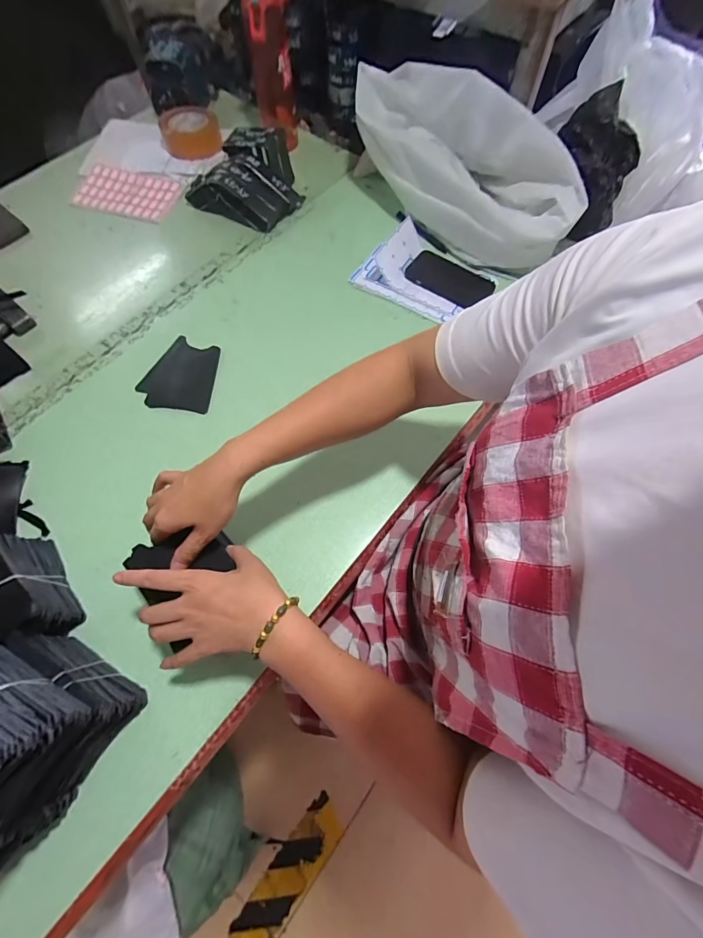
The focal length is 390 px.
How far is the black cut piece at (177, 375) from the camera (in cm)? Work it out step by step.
Edges: (182, 335), (166, 409)
Real size ≈ 12.0 cm
Apparent size = √((182 − 166)² + (409 − 335)²) = 76 px
Distance from the camera = focal length × real size / apparent size = 390 × 12.0 / 76 = 61.6 cm
